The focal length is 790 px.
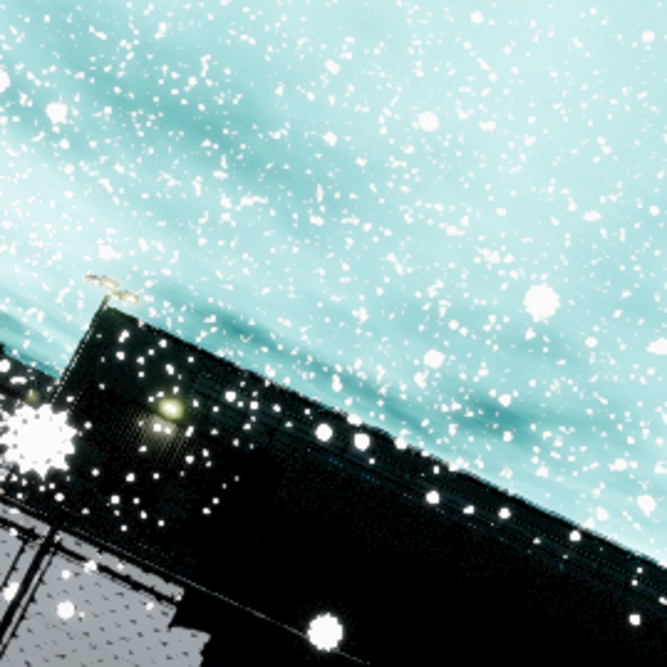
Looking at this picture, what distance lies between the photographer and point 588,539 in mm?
29566

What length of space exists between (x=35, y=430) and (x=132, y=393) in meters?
27.6

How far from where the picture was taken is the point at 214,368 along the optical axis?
2922 centimetres

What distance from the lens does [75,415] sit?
28106 millimetres

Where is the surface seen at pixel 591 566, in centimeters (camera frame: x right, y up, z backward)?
(959, -886, -2948)

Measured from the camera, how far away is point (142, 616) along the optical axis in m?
18.6

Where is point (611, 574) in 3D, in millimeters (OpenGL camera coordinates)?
(10338, -9138, -29499)

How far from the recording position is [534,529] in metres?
29.4

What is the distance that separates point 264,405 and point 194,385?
2.66 metres

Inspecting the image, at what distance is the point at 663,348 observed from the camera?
7.11 m

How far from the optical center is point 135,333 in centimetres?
2914

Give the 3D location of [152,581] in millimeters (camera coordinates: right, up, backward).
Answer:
(-5788, -8003, -24647)

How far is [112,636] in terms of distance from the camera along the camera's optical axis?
1451cm

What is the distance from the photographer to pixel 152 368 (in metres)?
28.9
